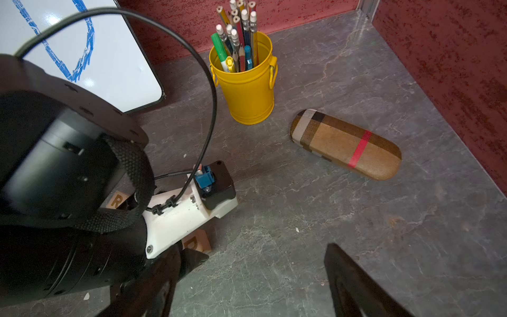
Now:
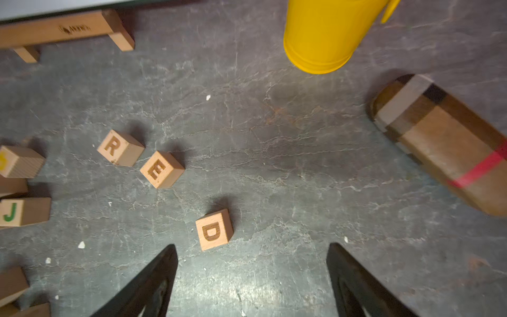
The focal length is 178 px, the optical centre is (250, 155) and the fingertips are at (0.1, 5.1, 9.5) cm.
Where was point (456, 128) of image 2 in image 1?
[335, 132]
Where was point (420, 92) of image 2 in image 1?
[310, 118]
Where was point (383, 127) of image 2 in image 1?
[300, 144]
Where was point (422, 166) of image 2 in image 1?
[332, 162]
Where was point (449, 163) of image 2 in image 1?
[340, 153]
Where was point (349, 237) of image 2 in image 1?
[299, 227]
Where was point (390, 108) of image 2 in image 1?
[297, 131]
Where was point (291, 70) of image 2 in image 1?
[238, 125]
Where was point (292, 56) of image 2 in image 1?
[236, 118]
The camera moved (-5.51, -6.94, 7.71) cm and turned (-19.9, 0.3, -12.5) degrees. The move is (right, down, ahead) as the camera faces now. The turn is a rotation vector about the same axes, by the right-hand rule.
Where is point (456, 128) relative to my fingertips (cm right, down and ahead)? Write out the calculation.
In image 1: (335, 132)
Lens distortion: small
Corrected for the turn = (335, 132) rotated by (19.9, -0.3, 12.5) degrees = (352, 86)
Disparity in x = 352 - 456 = -104 px
Pixels from centre = 352 - 250 = 102 px
Depth = (focal length * move right - pixels from centre * move ahead) / disparity = (178 * (-5.51) - 102 * 7.71) / (-104) = (-980.78 - 786.42) / (-104) = -1767.2 / (-104) = 17.0 cm
Right of the camera ≈ 19.7 cm
Down from the camera ≈ -2.4 cm
Offset = (right, down, depth) - fingertips = (19.7, -2.4, 17.0) - (0.1, 5.1, 9.5) = (19.6, -7.5, 7.5) cm
Would closing now pinch that exact spot? no
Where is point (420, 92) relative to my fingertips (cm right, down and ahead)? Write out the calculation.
In image 1: (310, 118)
Lens distortion: small
Corrected for the turn = (310, 118) rotated by (19.9, -0.3, 12.5) degrees = (332, 63)
Disparity in x = 332 - 420 = -88 px
Pixels from centre = 332 - 250 = 82 px
Depth = (focal length * move right - pixels from centre * move ahead) / disparity = (178 * (-5.51) - 82 * 7.71) / (-88) = (-980.78 - 632.22) / (-88) = -1613 / (-88) = 18.3 cm
Right of the camera ≈ 17.6 cm
Down from the camera ≈ -6.0 cm
Offset = (right, down, depth) - fingertips = (17.6, -6.0, 18.3) - (0.1, 5.1, 9.5) = (17.5, -11.1, 8.8) cm
Would closing now pinch that exact spot? no
